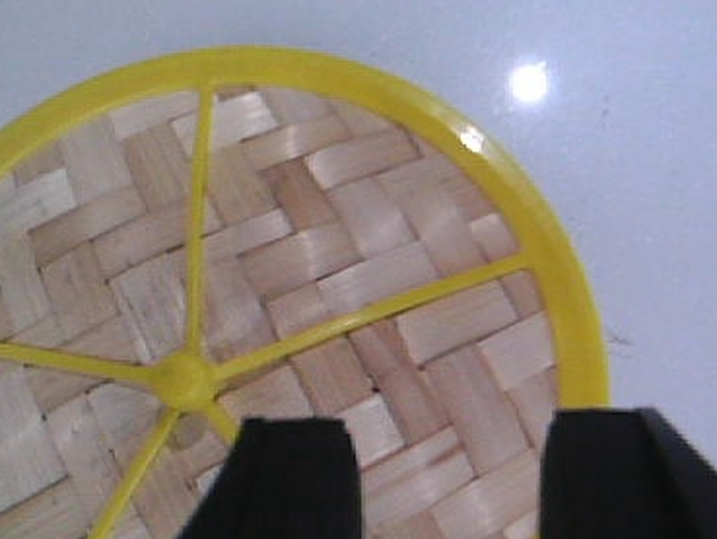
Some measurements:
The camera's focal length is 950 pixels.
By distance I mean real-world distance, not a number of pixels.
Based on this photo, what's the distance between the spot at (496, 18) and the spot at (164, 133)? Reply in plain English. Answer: The spot at (164, 133) lies at a distance from the spot at (496, 18) of about 21.9 cm.
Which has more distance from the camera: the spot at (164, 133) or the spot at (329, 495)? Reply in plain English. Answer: Of the pair the spot at (329, 495) and the spot at (164, 133), the one farther out is the spot at (164, 133).
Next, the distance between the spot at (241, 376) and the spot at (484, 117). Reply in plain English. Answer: The distance of the spot at (241, 376) from the spot at (484, 117) is about 22.6 cm.
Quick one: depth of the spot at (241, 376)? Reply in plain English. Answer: The z-distance from the camera to the spot at (241, 376) is 25.2 cm.
